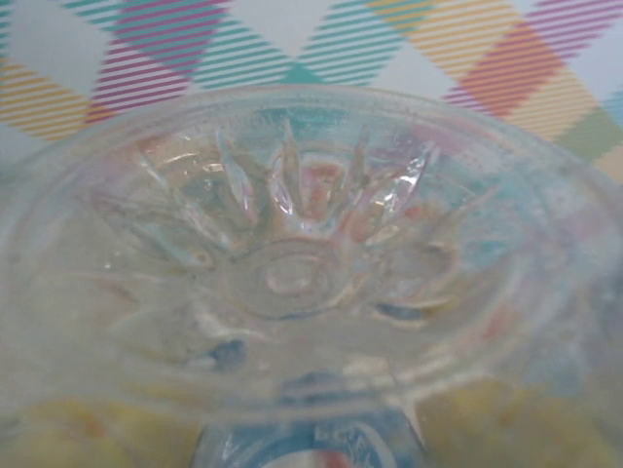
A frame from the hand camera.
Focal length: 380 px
The point at (461, 61) has a depth from the camera of 43.8 cm.
Relative to the camera, the point at (279, 83) sits at a depth of 44.7 cm.
The depth of the point at (27, 92) is 43.7 cm.
